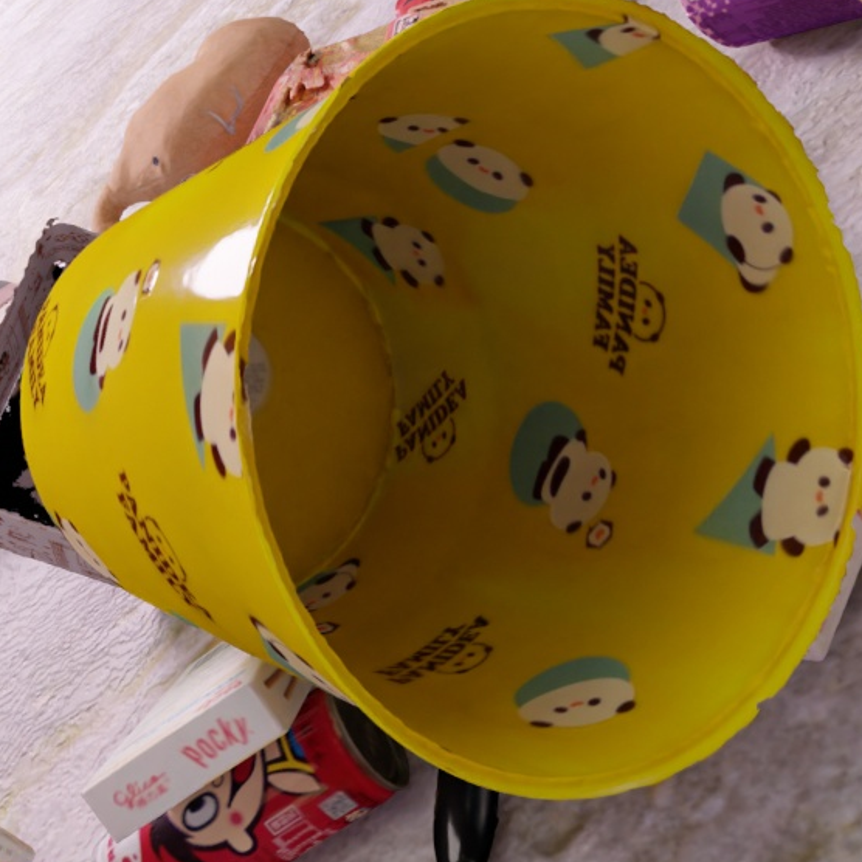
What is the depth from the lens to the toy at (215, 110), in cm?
108.1
